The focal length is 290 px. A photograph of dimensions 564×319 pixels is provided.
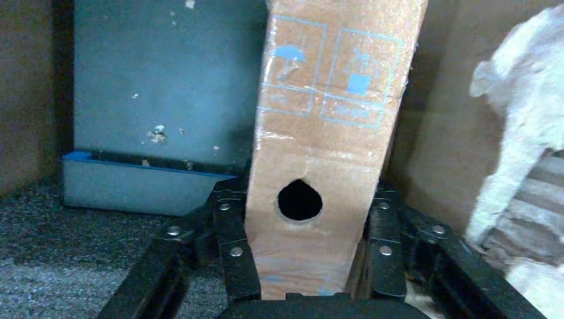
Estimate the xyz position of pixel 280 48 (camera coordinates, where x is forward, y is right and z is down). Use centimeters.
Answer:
(9.5, -0.1, -3.7)

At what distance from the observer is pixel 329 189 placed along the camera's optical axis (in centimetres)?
11.0

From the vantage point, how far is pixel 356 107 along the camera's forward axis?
0.100m

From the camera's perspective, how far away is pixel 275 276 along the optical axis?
0.398 ft

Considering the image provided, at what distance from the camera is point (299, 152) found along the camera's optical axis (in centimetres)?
10.5

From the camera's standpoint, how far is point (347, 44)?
95 millimetres

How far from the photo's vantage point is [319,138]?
0.104 m

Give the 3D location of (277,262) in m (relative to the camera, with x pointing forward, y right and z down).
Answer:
(0.119, -0.003, 0.041)

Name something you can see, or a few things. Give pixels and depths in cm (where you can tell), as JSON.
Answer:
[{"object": "cardboard box", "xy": [325, 133], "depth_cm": 10.3}, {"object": "blue-grey panel", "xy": [160, 100]}]

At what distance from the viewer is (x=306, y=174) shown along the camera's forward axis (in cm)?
10.8

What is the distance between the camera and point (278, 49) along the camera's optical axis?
95 mm

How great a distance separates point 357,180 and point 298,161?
2.4 centimetres
